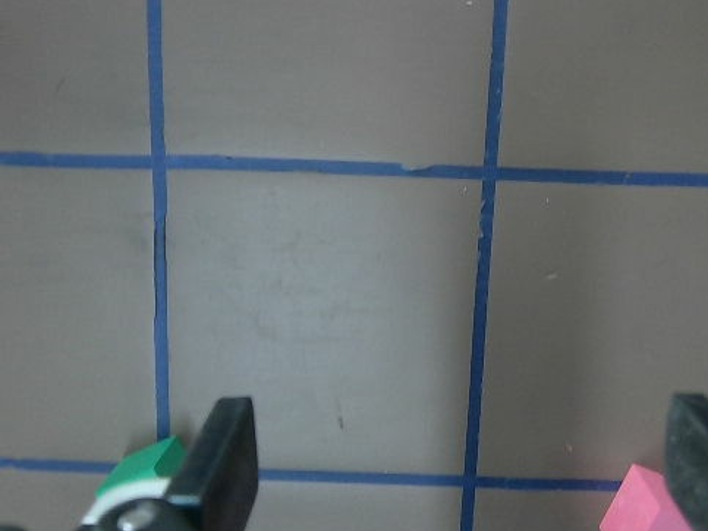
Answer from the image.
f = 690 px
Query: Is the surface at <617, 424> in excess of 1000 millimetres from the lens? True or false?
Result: false
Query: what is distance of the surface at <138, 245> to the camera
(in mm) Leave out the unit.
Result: 521
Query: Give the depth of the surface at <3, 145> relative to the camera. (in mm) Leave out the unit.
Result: 513
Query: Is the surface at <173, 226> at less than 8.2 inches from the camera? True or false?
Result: false
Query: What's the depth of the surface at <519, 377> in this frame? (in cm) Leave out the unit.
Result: 51.9
